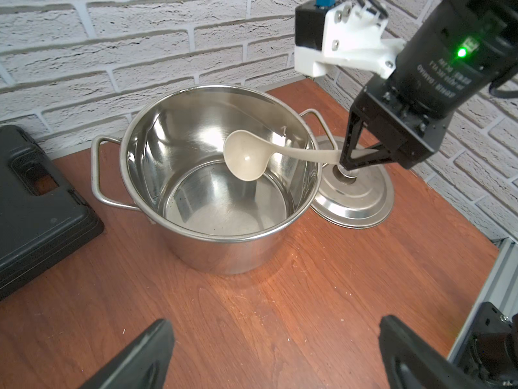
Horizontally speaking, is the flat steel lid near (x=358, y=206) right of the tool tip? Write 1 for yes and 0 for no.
1
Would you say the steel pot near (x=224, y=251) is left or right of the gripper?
left
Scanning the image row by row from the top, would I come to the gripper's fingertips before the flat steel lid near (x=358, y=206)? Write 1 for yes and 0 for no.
0
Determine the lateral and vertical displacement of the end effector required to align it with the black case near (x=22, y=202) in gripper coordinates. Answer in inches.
left 14.3 in, down 2.1 in
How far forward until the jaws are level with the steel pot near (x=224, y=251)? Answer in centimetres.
15.5 cm
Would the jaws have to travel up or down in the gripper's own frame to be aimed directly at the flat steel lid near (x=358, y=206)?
down
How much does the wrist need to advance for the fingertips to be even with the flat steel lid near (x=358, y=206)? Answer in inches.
14.4 in
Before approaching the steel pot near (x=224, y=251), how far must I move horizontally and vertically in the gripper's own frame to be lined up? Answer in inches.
left 2.6 in, down 3.5 in
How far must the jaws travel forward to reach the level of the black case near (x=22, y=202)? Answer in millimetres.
213 mm
